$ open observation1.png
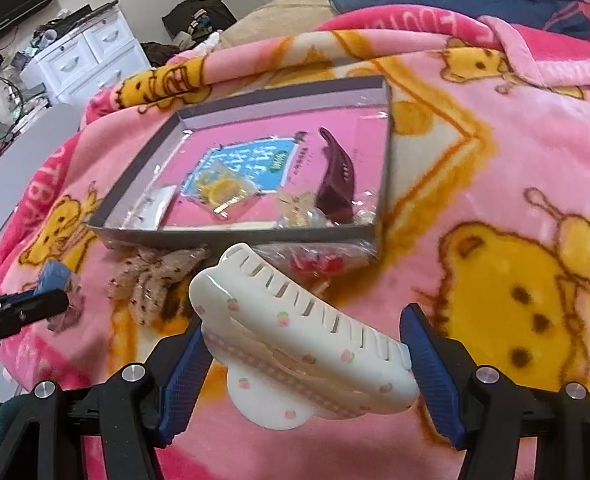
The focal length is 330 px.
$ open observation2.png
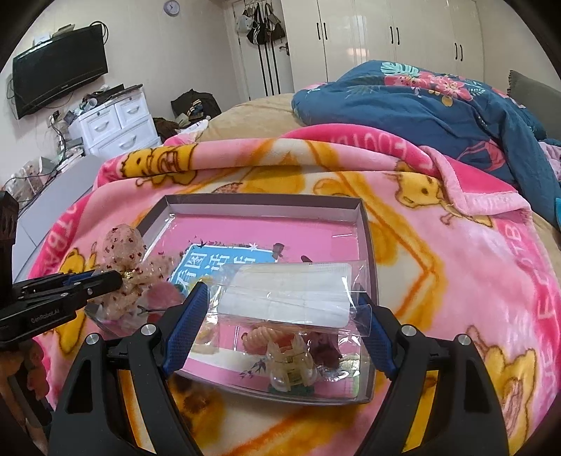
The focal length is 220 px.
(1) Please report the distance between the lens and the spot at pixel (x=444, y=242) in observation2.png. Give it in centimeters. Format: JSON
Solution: {"value_cm": 22.1}
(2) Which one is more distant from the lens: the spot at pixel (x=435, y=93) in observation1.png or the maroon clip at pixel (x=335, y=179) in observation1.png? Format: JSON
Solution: {"value": "spot at pixel (x=435, y=93) in observation1.png"}
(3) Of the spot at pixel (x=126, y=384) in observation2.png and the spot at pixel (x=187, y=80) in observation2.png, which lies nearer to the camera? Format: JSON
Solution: {"value": "spot at pixel (x=126, y=384) in observation2.png"}
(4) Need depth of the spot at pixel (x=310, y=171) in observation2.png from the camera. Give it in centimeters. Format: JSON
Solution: {"value_cm": 37.7}
